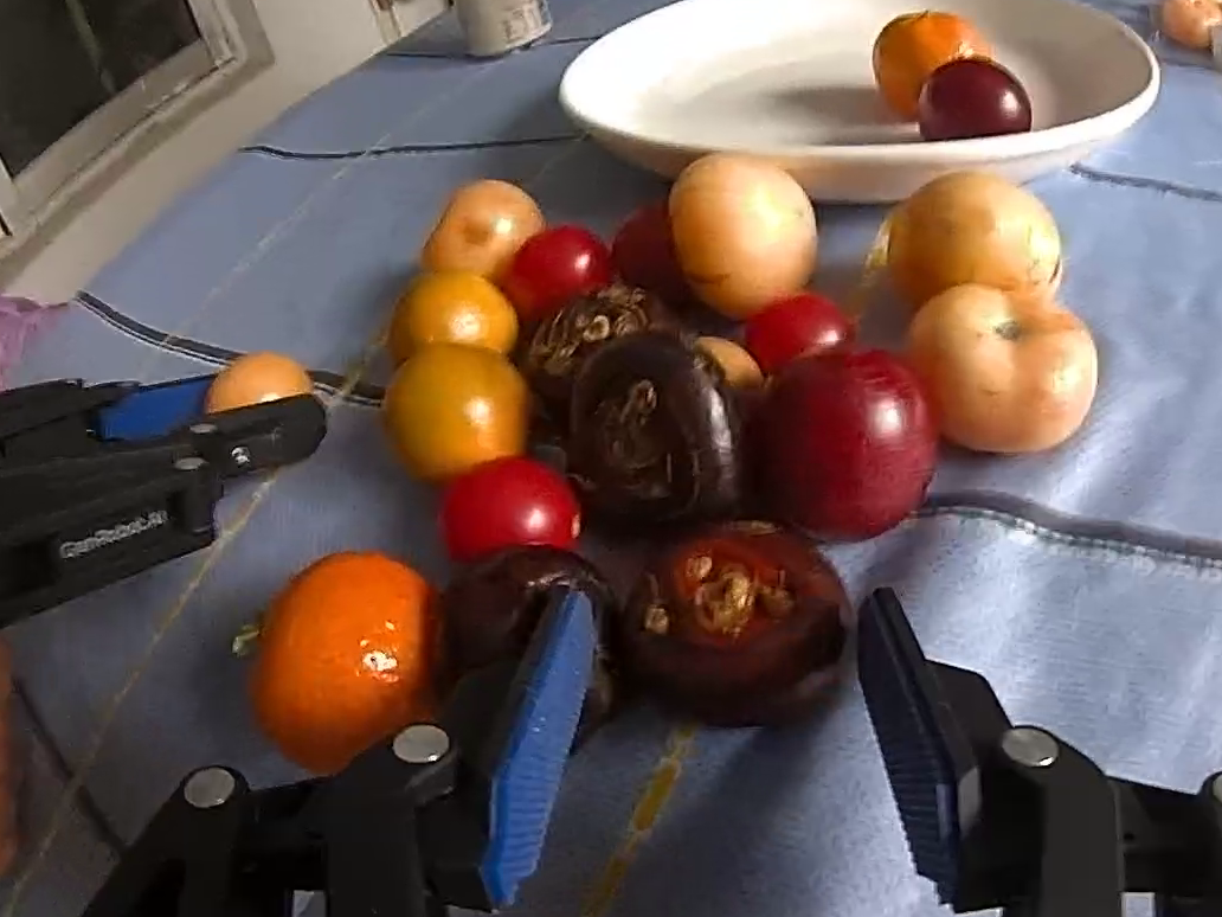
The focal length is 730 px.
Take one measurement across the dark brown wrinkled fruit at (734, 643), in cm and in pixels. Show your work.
Real size ≈ 3.8 cm
Edge pixels: (734, 523), (734, 724)
Apparent size = 724 − 523 = 201 px
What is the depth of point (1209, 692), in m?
0.115
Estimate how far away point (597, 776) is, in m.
0.130
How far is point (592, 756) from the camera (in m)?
0.133
